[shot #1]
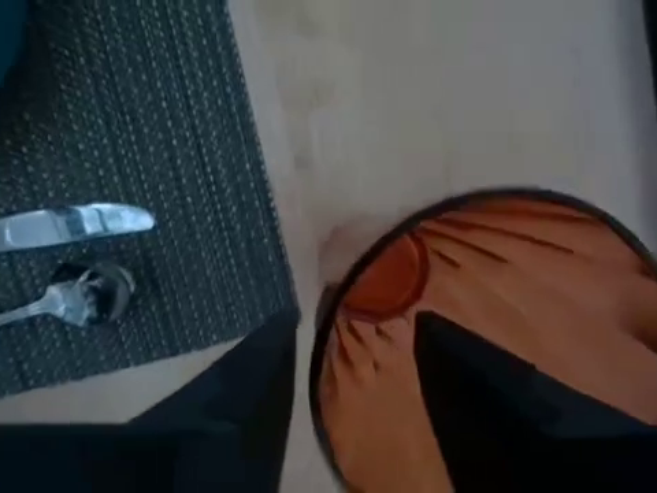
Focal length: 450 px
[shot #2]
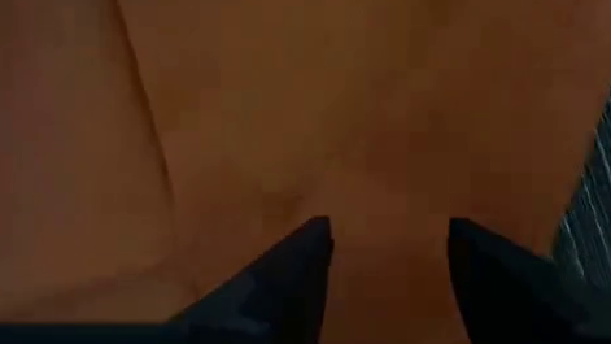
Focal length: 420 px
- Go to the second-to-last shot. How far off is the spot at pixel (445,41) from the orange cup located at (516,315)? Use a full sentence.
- The spot at pixel (445,41) lies at a distance from the orange cup located at (516,315) of about 165 mm.
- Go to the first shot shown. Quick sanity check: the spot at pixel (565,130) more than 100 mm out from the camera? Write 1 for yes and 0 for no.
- 1
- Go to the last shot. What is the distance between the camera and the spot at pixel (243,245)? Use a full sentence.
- The estimated depth of the spot at pixel (243,245) from the camera is 149 mm.
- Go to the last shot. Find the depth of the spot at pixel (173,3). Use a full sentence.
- The distance between the lens and the spot at pixel (173,3) is 154 mm.
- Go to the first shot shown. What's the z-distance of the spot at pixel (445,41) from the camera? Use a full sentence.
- The picture puts the spot at pixel (445,41) at a depth of 251 mm.
